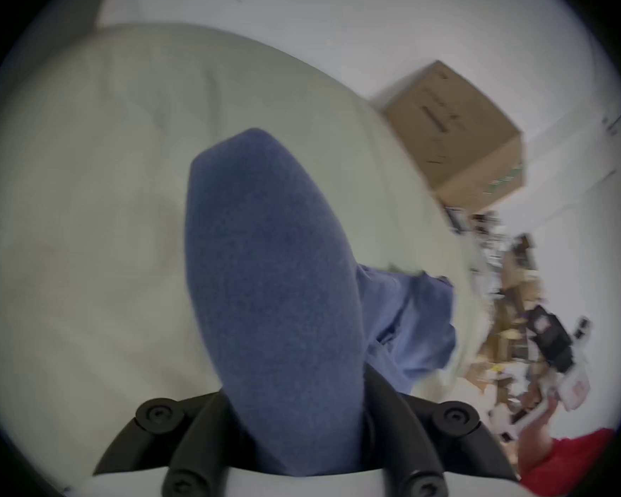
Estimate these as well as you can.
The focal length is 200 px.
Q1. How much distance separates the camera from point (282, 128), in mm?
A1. 298 millimetres, roughly.

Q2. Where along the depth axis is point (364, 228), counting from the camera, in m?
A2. Its depth is about 0.297 metres.

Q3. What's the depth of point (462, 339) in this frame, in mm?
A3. Estimated at 363 millimetres.

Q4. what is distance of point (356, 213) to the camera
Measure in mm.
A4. Approximately 302 millimetres.

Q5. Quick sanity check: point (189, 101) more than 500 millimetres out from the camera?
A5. no

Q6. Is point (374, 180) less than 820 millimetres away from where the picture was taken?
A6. yes

